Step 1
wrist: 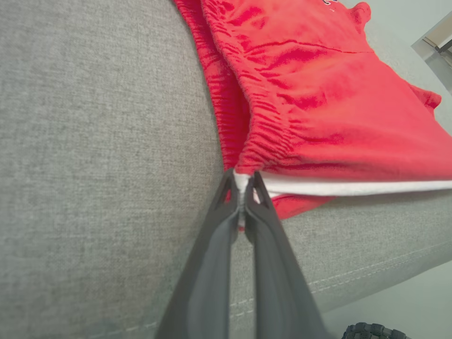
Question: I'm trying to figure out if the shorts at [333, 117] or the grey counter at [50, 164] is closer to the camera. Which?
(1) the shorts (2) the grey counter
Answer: (2) the grey counter

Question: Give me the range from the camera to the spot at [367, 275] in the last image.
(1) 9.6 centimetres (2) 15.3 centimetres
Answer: (2) 15.3 centimetres

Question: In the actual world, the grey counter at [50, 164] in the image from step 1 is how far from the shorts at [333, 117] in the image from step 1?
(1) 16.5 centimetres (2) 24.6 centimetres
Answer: (1) 16.5 centimetres

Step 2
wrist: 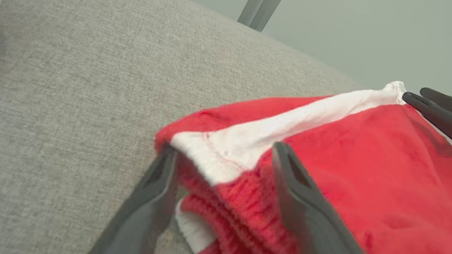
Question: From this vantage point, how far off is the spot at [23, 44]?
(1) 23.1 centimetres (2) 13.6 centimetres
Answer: (2) 13.6 centimetres

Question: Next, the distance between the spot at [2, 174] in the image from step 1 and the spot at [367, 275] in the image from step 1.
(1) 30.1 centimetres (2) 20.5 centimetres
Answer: (2) 20.5 centimetres

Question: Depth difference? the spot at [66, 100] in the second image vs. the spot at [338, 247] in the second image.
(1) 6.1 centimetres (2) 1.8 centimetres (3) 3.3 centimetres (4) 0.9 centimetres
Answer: (1) 6.1 centimetres

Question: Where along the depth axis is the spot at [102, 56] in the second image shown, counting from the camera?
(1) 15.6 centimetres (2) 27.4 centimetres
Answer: (1) 15.6 centimetres

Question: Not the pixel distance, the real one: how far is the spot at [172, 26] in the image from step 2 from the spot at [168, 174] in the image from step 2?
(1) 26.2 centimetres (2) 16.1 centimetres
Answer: (2) 16.1 centimetres

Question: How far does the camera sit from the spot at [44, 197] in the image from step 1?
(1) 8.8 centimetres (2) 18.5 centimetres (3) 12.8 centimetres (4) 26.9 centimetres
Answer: (1) 8.8 centimetres

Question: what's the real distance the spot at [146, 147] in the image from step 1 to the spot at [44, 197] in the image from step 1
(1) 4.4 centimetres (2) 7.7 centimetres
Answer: (1) 4.4 centimetres

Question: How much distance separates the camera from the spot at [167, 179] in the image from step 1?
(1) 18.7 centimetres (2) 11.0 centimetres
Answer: (2) 11.0 centimetres

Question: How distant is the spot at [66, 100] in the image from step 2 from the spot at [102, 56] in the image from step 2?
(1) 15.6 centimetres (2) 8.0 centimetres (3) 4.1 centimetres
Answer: (3) 4.1 centimetres

